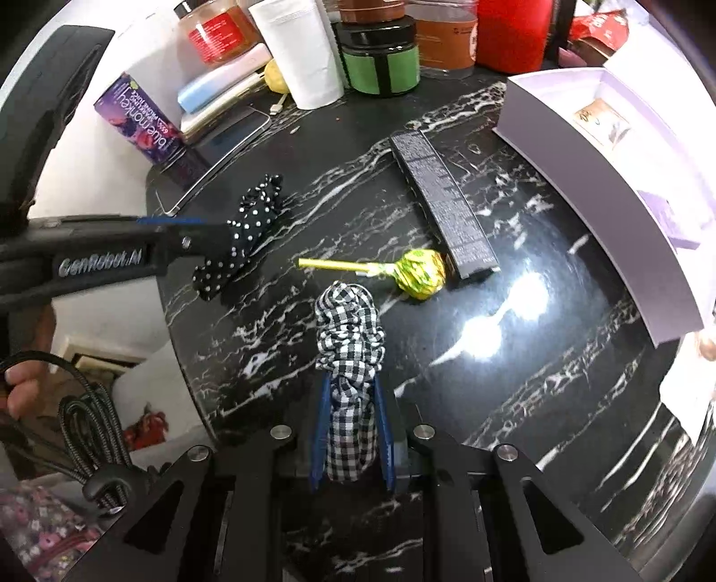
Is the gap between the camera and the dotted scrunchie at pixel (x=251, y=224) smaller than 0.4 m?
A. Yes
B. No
A. Yes
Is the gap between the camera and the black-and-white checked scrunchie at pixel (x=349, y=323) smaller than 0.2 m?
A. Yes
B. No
A. Yes
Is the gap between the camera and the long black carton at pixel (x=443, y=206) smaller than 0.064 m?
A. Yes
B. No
B. No
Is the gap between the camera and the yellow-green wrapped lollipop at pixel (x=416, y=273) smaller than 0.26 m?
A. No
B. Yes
B. Yes
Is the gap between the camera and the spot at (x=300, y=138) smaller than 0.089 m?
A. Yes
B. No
B. No
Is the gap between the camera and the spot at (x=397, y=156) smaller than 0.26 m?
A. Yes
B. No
A. Yes
